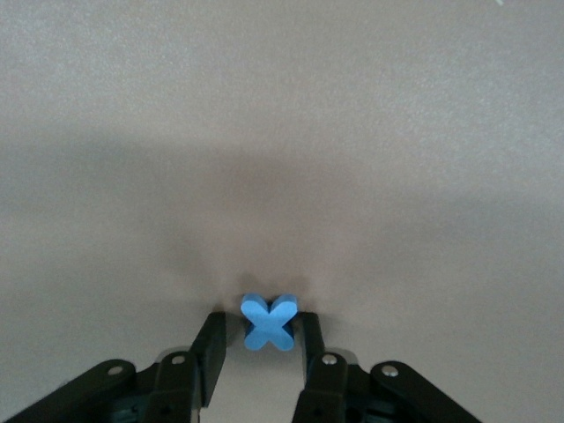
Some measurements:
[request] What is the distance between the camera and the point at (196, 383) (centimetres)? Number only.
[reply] 10.2
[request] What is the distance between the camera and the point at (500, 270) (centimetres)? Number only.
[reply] 14.9
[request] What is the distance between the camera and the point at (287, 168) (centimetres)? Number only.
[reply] 14.0
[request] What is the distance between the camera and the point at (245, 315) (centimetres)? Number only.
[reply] 15.4
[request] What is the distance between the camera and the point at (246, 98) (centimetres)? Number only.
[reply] 13.5
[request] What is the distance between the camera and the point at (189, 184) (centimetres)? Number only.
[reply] 14.2
